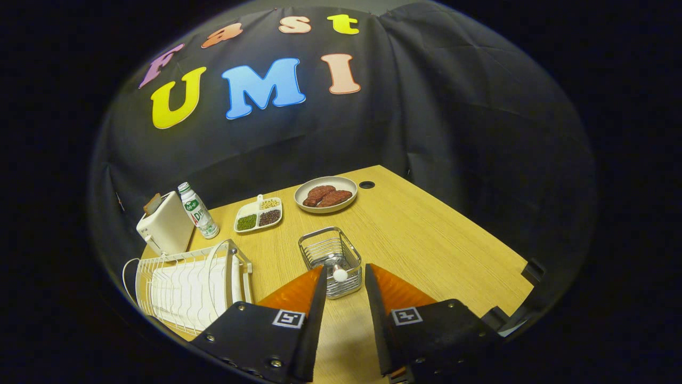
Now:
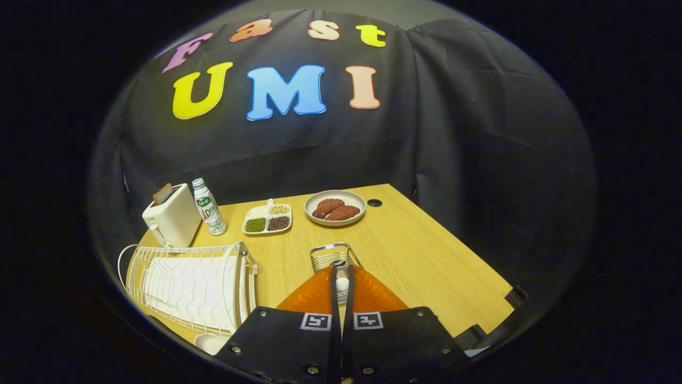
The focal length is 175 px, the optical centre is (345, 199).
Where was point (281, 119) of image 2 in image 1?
[261, 114]
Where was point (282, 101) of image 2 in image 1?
[260, 96]
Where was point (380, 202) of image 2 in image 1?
[373, 184]
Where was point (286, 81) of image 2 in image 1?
[262, 76]
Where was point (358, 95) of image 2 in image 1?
[337, 82]
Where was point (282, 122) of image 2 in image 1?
[262, 117]
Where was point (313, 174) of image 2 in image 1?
[301, 165]
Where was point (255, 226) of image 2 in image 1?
[246, 223]
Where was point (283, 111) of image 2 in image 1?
[262, 105]
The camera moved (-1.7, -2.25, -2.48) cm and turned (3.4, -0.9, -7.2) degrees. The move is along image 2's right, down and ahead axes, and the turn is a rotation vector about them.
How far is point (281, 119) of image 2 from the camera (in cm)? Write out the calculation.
Match in image 1: (261, 114)
Lens distortion: too large to triangulate
Estimated depth ≈ 63.6 cm
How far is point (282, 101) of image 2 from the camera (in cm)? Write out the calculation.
Match in image 1: (260, 96)
Lens distortion: too large to triangulate
Estimated depth ≈ 59.9 cm
